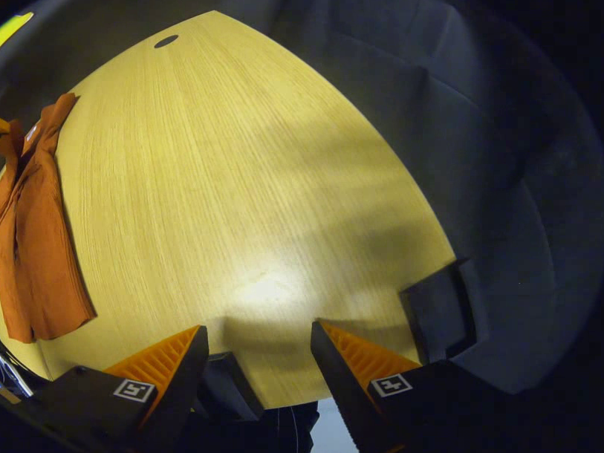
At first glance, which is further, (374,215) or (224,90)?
(224,90)

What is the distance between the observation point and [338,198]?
0.176m

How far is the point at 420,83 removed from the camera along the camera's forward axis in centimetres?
38.3

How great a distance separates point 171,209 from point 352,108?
7.81 inches

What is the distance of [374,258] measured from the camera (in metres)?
0.164

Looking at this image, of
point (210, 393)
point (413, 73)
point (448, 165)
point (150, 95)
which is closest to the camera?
point (210, 393)

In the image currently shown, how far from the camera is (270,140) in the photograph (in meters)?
0.193

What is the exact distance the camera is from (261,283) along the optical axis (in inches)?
6.54

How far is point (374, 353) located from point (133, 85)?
18.81 inches

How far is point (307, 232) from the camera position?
17.2 centimetres

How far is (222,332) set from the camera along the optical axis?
159mm

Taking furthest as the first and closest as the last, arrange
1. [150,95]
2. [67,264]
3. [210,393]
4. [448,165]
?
[448,165] > [150,95] > [67,264] > [210,393]

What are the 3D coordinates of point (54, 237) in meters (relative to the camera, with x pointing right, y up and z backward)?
(-0.317, -0.018, -0.182)

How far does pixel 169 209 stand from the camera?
185 millimetres

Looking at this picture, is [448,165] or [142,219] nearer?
[142,219]

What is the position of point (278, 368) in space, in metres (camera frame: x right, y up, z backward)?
(-0.012, -0.122, -0.150)

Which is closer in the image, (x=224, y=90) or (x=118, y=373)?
(x=118, y=373)

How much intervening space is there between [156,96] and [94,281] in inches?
11.00

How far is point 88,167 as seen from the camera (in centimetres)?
21.1

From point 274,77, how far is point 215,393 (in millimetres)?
348

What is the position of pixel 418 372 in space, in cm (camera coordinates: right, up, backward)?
(5.2, -6.7, -7.2)

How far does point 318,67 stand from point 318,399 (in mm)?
811

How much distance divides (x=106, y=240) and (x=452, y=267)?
0.309 m
